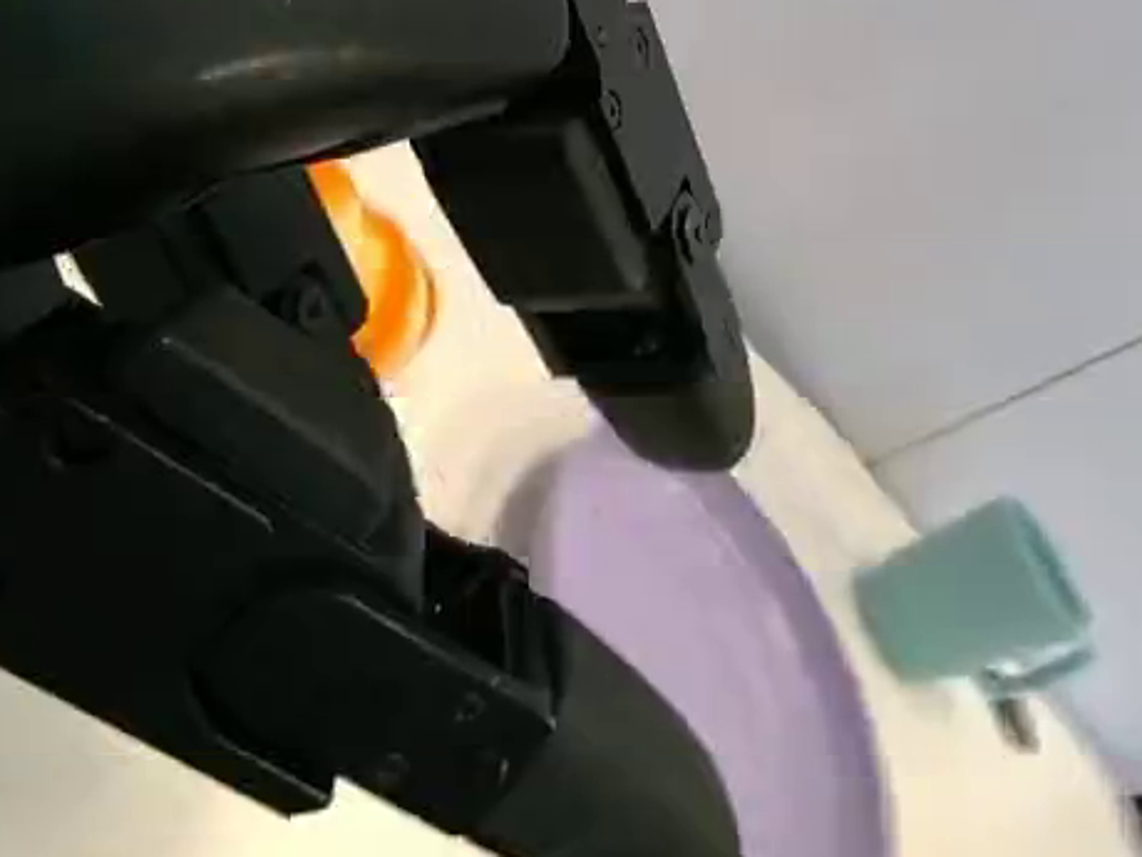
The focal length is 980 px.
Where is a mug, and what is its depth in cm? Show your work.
Location: (979, 602)
Endpoints: (889, 665), (1063, 568)
Span in the image = sqrt((1063 - 889)**2 + (665 - 568)**2) = 199 px
True span ~ 11.2 cm
Depth = focal length * true span / span in the image = 980 * 11.2 / 199 = 55.2 cm
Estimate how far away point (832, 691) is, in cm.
41.9
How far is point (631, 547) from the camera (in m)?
0.391
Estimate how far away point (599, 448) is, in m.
0.403
